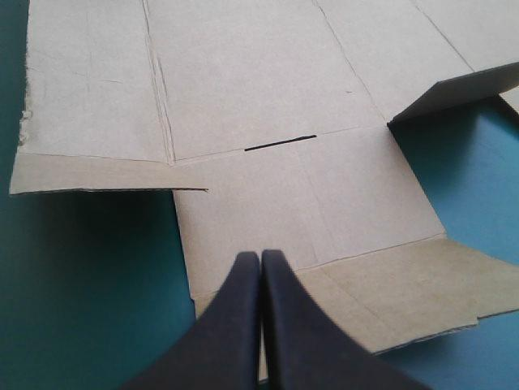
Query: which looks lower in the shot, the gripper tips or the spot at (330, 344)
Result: The spot at (330, 344).
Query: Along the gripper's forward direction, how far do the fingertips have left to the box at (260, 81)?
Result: Roughly 0.261 m.
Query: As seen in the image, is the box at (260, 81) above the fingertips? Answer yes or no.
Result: Yes.
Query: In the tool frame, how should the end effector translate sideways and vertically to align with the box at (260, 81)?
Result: 0.005 m to the right, 0.023 m up.
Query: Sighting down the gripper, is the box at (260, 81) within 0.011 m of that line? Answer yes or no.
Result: No
